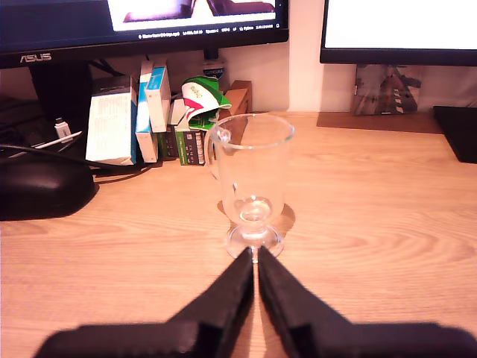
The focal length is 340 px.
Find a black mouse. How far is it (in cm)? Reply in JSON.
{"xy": [40, 188], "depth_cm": 33.2}
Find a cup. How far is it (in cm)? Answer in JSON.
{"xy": [247, 149], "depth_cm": 22.8}
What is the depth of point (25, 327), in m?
0.238
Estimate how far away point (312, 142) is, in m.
0.481
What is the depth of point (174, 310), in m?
0.248
